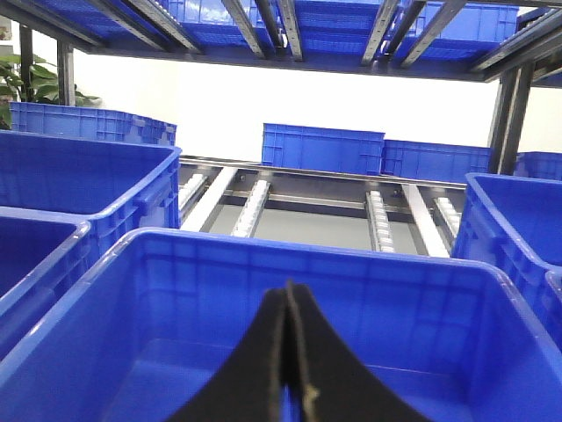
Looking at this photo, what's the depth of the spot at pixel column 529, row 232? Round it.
31 in
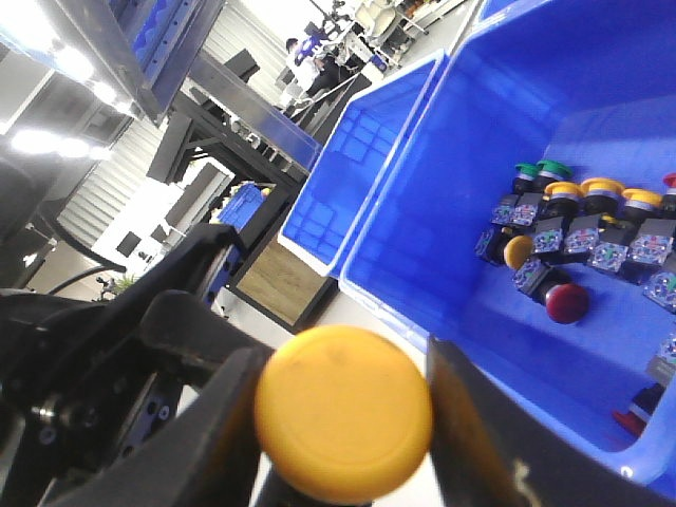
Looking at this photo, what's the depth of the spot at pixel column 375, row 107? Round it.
40 in
